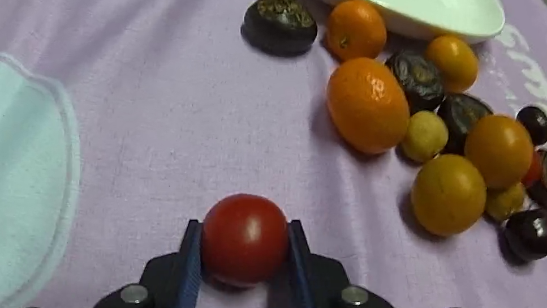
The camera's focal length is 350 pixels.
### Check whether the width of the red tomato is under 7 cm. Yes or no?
yes

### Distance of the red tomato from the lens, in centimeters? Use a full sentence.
From where the picture was taken, the red tomato is about 10.6 cm away.

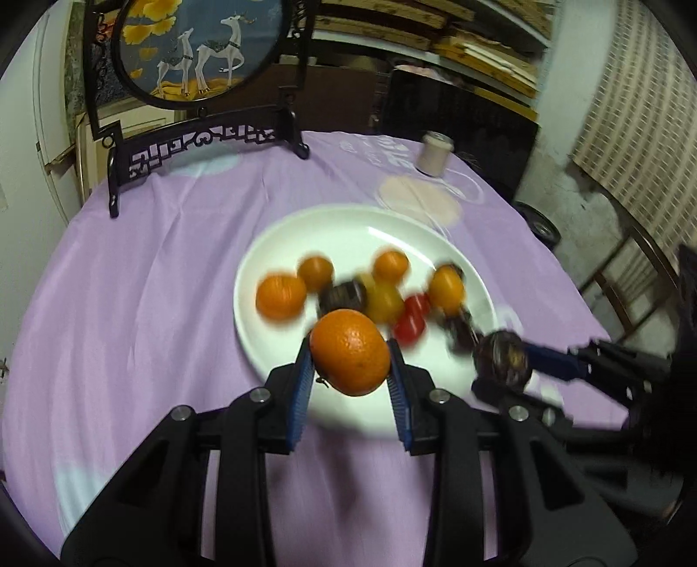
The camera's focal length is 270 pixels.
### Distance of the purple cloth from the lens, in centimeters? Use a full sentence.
From where the picture was taken, the purple cloth is about 21.5 cm away.

